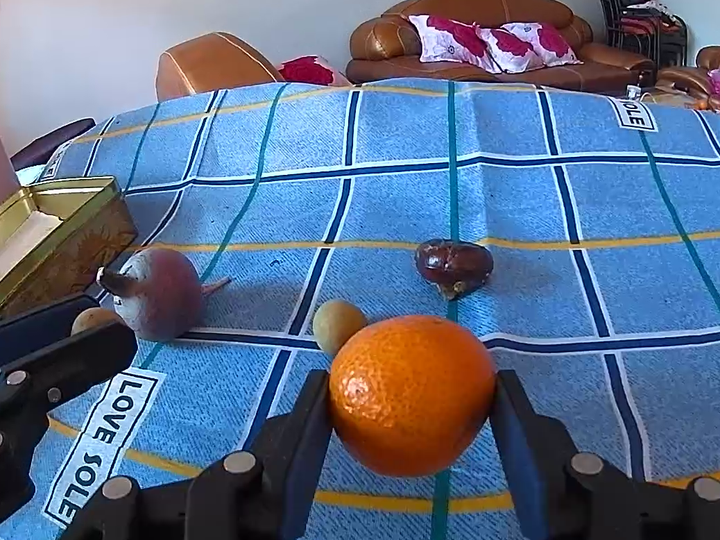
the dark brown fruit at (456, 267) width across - 1.3 inches
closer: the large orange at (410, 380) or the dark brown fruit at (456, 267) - The large orange
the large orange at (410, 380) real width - 1.6 inches
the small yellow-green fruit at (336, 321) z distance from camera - 7.3 inches
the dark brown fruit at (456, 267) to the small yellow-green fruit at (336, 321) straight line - 2.5 inches
